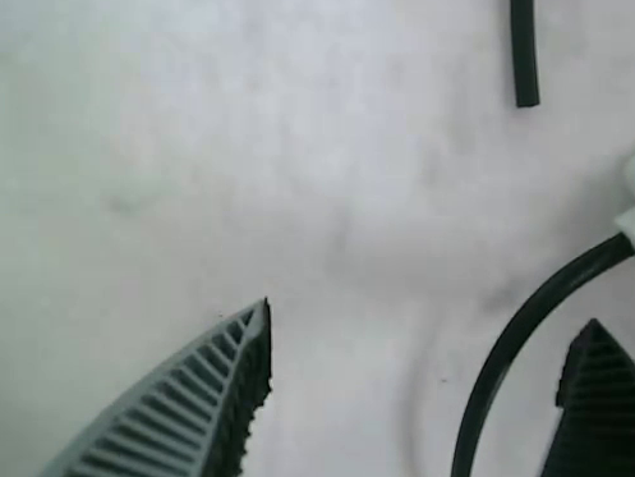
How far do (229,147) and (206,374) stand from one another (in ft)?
0.19

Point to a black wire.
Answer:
[509, 357]

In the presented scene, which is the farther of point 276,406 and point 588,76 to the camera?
point 276,406

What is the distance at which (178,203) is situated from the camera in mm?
138

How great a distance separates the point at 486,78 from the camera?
0.412ft

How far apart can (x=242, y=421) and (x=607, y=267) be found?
0.279 ft

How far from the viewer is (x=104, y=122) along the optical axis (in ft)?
0.45

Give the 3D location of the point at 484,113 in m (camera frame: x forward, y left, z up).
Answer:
(0.127, -0.037, 0.027)

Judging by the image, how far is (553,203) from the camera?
0.13 metres

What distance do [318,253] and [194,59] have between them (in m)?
0.05

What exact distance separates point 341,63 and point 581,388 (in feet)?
0.27

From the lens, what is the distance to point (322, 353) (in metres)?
0.14

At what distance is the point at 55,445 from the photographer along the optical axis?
15.2cm

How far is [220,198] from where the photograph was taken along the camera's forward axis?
136mm

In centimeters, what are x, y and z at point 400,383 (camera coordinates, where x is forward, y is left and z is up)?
(13.9, -2.0, -3.4)

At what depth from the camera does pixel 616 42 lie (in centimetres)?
12.2
